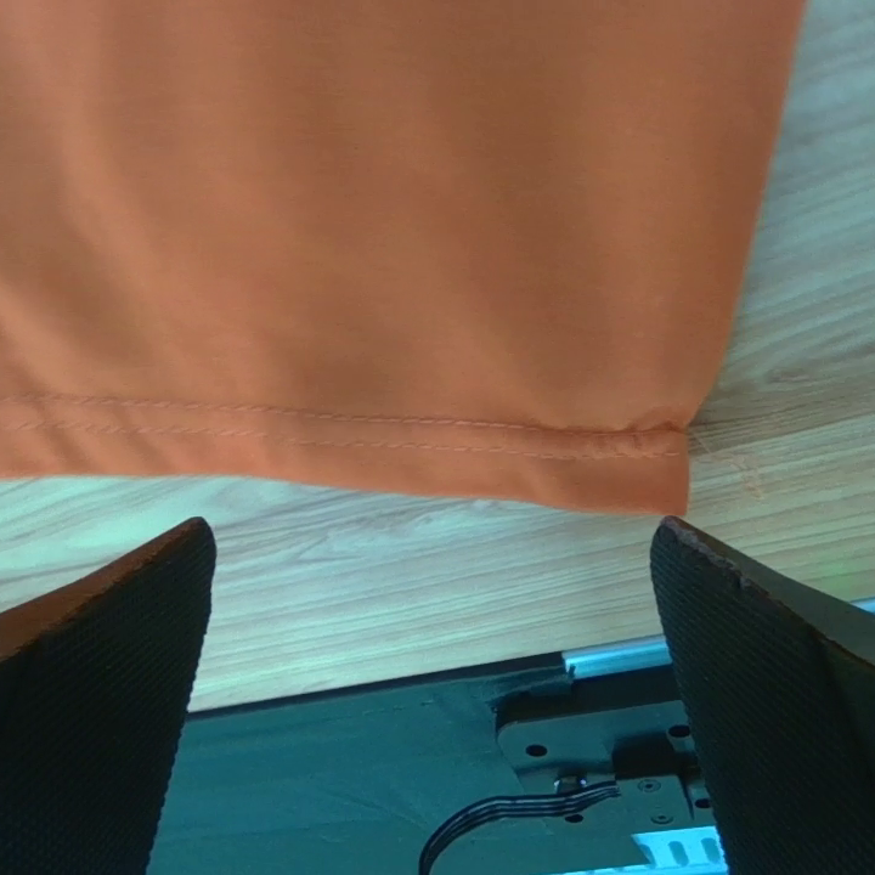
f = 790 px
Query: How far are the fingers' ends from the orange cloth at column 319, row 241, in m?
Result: Roughly 0.057 meters
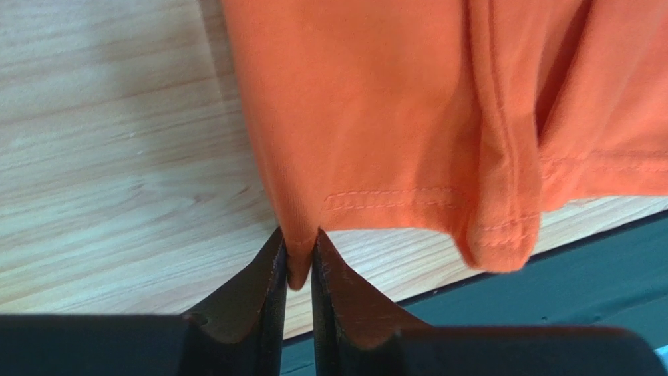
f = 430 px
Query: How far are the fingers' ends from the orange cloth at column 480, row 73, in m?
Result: Roughly 0.076 meters
